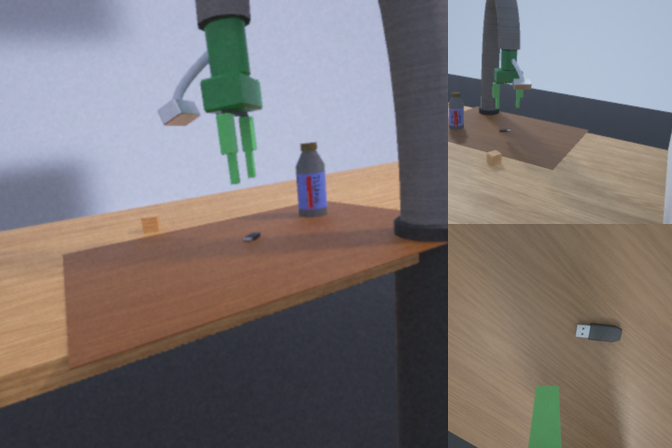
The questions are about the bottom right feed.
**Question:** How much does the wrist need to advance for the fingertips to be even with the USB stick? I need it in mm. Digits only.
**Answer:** 85

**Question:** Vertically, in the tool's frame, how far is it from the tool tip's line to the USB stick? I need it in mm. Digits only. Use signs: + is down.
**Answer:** -4

